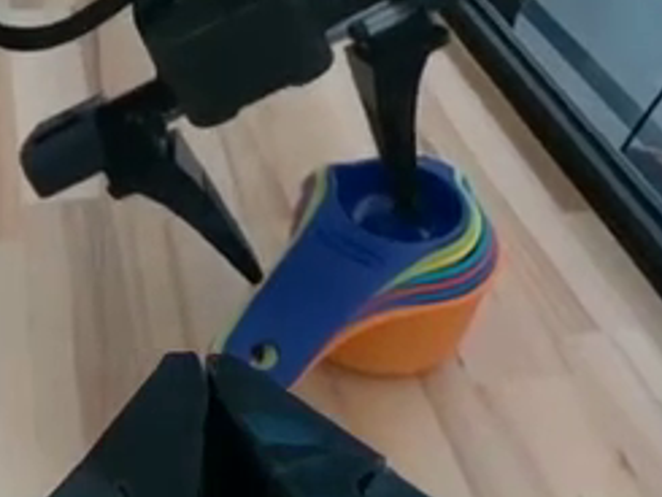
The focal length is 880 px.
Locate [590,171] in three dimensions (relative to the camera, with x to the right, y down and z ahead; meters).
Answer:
(0.131, -0.041, 0.501)

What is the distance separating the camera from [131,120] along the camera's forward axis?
317mm

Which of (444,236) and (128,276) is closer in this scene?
(444,236)

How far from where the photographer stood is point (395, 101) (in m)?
0.33

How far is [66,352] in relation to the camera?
1.207 feet

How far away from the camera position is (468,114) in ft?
1.79

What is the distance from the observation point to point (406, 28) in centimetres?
31.3

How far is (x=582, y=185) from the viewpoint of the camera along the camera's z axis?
506 mm

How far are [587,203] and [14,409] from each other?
0.32 metres

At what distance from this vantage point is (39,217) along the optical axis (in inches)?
16.76

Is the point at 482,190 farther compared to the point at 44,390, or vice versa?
the point at 482,190

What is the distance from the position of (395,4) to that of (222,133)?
0.21 m

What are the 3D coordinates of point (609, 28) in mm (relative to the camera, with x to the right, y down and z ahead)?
(688, -566, 2454)

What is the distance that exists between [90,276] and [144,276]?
2.6 cm

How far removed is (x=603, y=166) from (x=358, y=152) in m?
0.12

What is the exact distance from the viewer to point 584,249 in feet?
1.55
